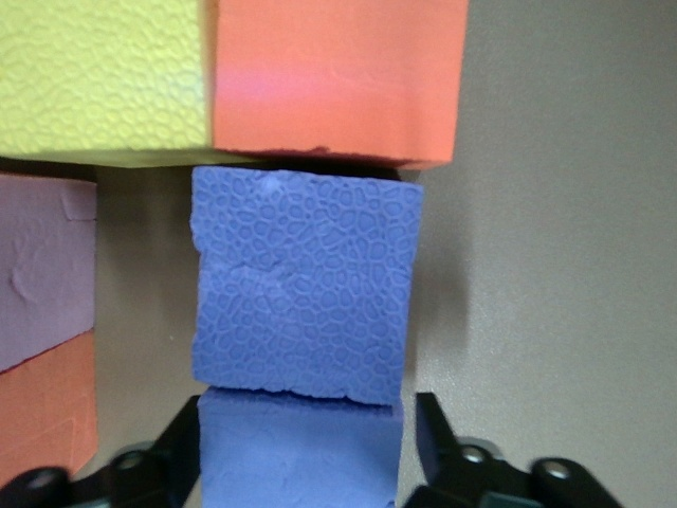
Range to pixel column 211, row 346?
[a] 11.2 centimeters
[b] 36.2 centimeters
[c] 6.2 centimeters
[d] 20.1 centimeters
[a] 11.2 centimeters

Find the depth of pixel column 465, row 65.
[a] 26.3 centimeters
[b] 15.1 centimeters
[b] 15.1 centimeters

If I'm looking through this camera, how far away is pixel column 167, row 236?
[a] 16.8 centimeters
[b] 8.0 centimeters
[a] 16.8 centimeters

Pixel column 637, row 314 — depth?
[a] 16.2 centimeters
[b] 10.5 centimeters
[a] 16.2 centimeters

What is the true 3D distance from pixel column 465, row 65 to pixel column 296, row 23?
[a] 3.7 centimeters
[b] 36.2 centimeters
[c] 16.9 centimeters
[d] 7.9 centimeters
[d] 7.9 centimeters

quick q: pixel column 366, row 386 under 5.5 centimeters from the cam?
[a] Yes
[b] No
[b] No

